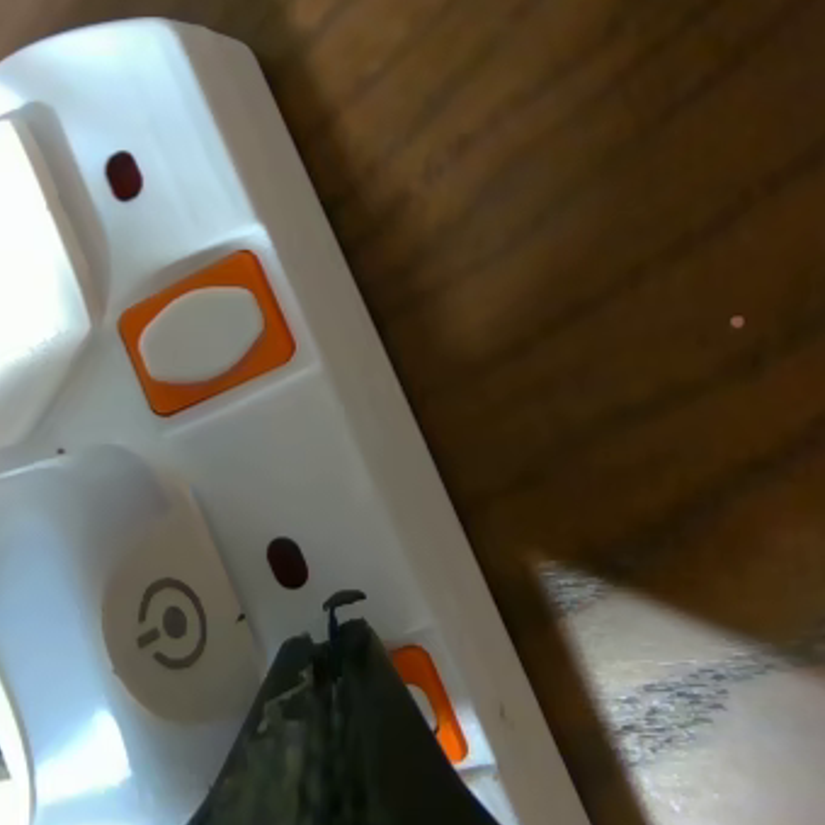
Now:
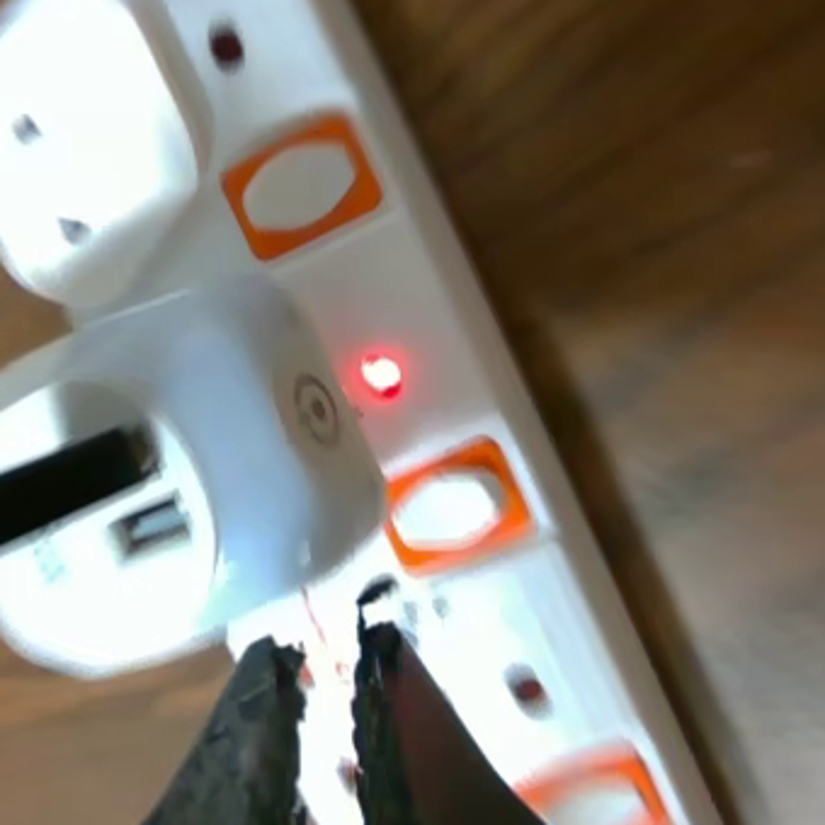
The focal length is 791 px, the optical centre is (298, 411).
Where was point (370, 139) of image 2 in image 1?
[282, 283]
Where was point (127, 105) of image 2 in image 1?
[20, 238]
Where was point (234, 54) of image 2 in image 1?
[132, 185]
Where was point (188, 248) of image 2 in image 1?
[86, 395]
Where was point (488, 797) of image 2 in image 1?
on the gripper
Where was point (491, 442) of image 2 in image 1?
[421, 653]
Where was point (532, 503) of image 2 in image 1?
[467, 727]
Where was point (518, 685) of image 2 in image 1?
out of view
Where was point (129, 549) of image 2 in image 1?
out of view
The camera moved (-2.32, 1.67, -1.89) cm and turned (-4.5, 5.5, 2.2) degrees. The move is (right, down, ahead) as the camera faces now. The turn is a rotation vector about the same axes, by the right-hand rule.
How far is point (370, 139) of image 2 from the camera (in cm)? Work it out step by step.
Same point in image 1: (282, 283)
Lens distortion: small
With the camera's turn undone = (282, 283) rotated by (4.5, -5.5, -2.2) degrees = (199, 219)
Parallax in x = 199 - 370 = -171 px
Pixels from centre = 199 - 298 = -99 px
Depth = (focal length * move right - pixels from centre * move ahead) / parallax = (791 * (-2.32) - (-99) * (-1.89)) / (-171) = (-1835.12 - 187.11) / (-171) = -2022.23 / (-171) = 11.8 cm
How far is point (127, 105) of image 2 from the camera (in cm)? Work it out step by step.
Same point in image 1: (20, 238)
Lens distortion: small
With the camera's turn undone = (20, 238) rotated by (4.5, -5.5, -2.2) degrees = (-84, 176)
Parallax in x = -84 - 127 = -211 px
Pixels from centre = -84 - 298 = -382 px
Depth = (focal length * move right - pixels from centre * move ahead) / parallax = (791 * (-2.32) - (-382) * (-1.89)) / (-211) = (-1835.12 - 721.98) / (-211) = -2557.1 / (-211) = 12.1 cm
